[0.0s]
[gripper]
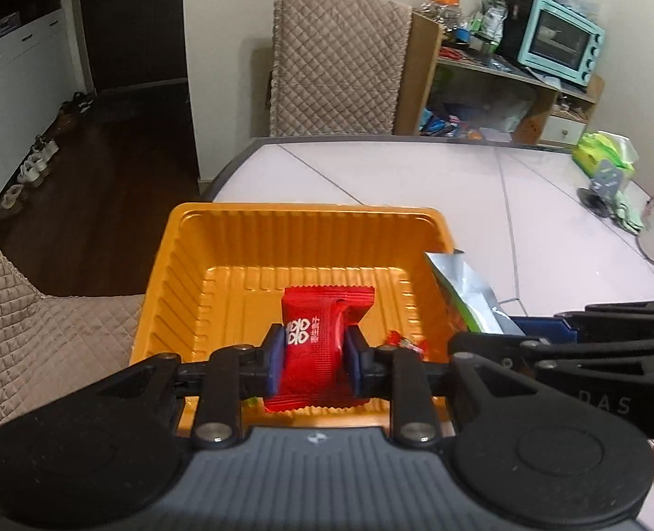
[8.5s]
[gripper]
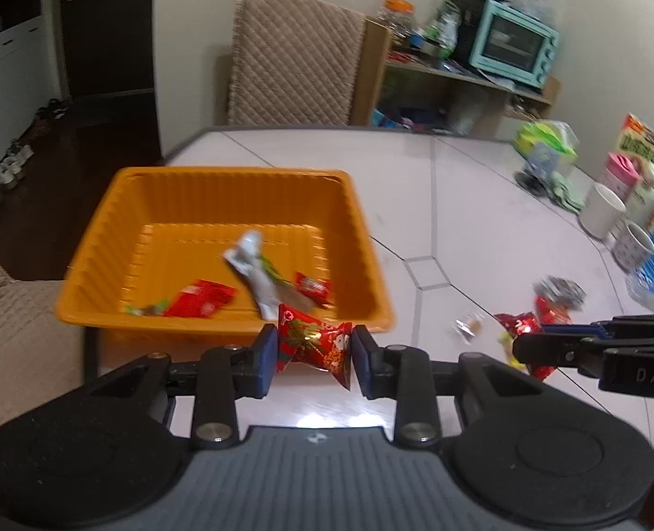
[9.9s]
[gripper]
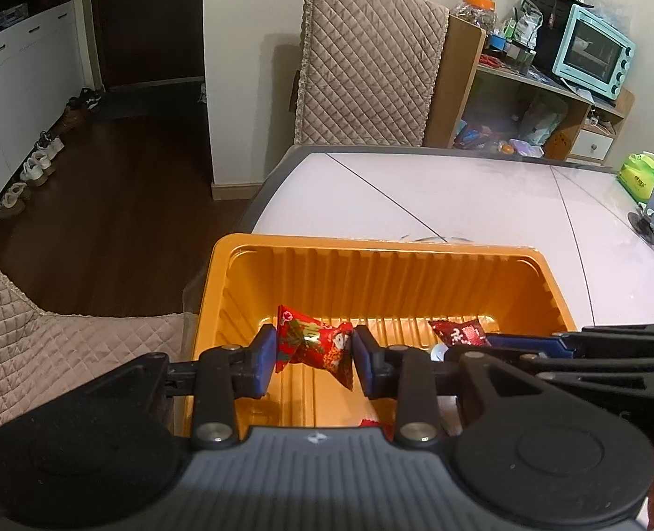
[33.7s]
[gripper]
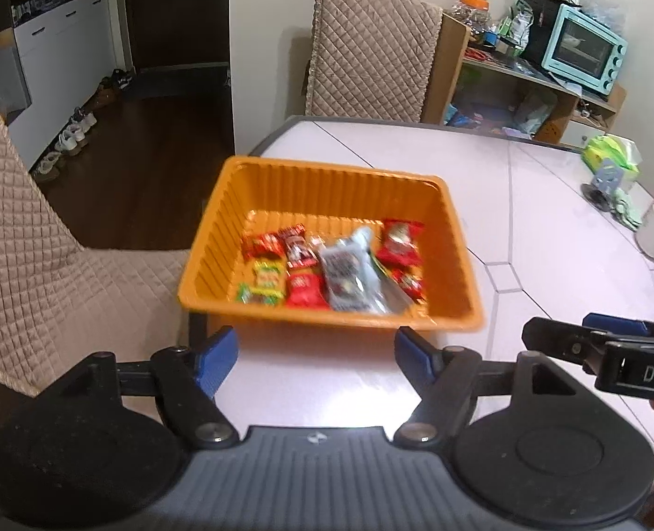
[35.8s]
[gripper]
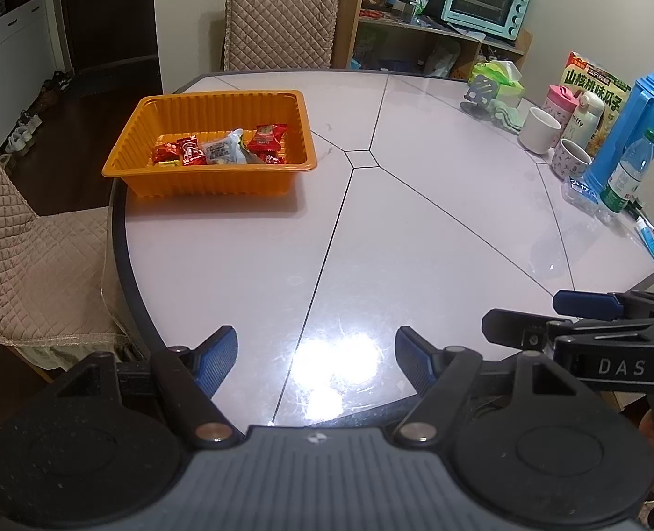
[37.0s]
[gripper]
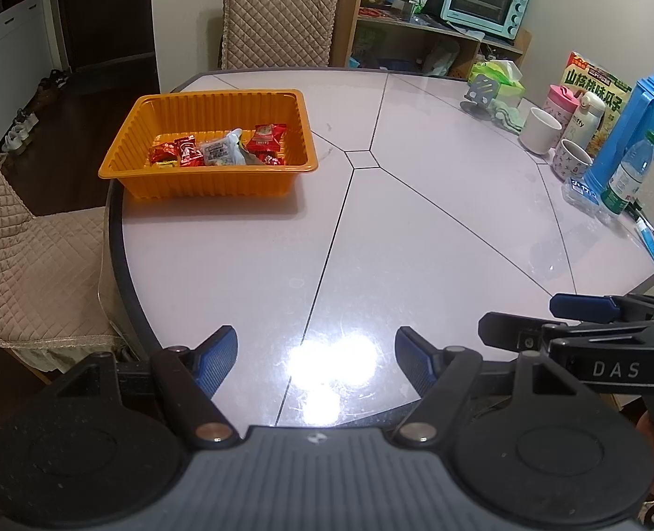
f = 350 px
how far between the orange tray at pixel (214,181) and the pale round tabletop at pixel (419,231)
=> 27.6 centimetres or so.
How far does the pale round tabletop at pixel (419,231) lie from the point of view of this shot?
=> The depth is 46.1 centimetres.
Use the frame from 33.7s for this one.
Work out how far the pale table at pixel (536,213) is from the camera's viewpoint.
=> It's roughly 51.9 centimetres from the lens.
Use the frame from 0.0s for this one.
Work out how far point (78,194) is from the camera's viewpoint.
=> Somewhere near 146.0 centimetres.
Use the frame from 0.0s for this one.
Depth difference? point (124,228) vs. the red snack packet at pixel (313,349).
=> By about 120.2 centimetres.
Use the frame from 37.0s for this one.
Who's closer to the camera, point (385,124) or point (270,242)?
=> It's point (270,242).
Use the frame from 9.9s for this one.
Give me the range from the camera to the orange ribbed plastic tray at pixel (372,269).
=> About 26.2 centimetres from the camera.
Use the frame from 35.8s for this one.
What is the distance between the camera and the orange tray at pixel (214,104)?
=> Close to 50.7 centimetres.
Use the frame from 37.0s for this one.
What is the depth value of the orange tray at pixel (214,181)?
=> Roughly 40.6 centimetres.
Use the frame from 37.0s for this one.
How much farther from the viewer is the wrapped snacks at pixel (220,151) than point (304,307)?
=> The wrapped snacks at pixel (220,151) sits 7.8 centimetres further back.
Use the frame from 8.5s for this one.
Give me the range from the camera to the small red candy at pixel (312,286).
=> About 34.0 centimetres from the camera.
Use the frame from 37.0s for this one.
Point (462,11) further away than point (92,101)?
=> No
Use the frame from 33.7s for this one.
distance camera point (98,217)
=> The depth is 136.9 centimetres.
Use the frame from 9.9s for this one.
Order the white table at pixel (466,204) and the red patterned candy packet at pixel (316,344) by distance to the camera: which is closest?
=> That would be the red patterned candy packet.
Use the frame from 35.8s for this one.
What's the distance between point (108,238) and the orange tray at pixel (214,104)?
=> approx 27.6 centimetres
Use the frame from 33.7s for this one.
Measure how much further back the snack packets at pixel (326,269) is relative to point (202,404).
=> It's 29.2 centimetres deeper.
